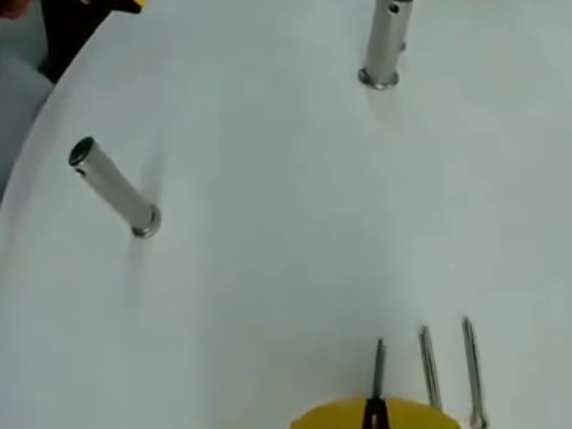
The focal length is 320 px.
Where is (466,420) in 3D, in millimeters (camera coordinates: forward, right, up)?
(98, 72, -87)

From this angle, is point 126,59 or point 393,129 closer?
point 393,129

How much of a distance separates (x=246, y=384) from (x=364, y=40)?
0.243m

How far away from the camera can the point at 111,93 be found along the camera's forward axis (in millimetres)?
231

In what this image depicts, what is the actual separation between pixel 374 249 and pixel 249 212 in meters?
0.062

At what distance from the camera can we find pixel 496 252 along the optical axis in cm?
13.2

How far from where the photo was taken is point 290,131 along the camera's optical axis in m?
0.180

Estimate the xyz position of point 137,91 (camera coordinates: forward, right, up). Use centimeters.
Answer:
(22.3, -12.2, 9.8)

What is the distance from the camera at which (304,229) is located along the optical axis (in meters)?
0.150

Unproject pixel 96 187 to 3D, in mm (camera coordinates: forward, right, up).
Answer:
(119, -81, 14)

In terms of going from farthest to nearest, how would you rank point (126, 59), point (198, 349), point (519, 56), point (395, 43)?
point (126, 59) → point (519, 56) → point (395, 43) → point (198, 349)

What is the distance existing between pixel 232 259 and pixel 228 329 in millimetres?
32

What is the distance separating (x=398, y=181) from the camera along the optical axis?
0.156 meters

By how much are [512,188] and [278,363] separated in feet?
0.505

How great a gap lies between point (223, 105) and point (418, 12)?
0.674 feet

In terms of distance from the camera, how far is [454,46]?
21.5cm

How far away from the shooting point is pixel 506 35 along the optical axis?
22.9cm

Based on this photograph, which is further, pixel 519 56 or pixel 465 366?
pixel 519 56

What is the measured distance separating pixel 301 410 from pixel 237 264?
0.070 metres

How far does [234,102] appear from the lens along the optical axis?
19.7 cm

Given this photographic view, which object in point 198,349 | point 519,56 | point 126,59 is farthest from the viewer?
point 126,59

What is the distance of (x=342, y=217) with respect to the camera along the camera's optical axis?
0.150 meters

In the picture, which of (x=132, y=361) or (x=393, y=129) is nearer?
(x=132, y=361)
